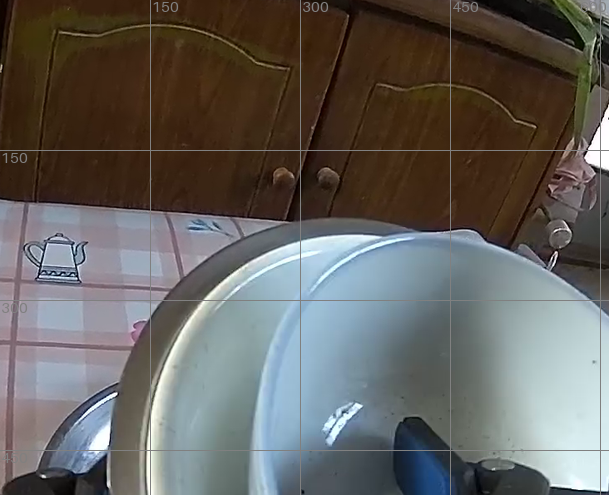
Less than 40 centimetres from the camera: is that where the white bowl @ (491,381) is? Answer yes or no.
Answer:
Yes.
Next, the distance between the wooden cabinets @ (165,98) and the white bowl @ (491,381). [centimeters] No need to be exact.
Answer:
Approx. 58 centimetres.
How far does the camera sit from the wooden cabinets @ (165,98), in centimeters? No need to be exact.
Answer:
Approx. 67 centimetres.
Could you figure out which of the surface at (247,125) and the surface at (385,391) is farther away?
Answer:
The surface at (247,125).
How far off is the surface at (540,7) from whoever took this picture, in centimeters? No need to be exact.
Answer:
Approx. 76 centimetres.
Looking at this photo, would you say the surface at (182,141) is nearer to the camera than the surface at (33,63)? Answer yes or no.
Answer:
No.
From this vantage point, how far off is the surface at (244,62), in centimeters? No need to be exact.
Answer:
Approx. 67 centimetres.
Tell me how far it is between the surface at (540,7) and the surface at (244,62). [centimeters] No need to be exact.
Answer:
Approx. 41 centimetres.
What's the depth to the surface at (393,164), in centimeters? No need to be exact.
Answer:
Approx. 80 centimetres.
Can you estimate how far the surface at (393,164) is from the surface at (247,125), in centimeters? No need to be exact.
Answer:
Approx. 20 centimetres.
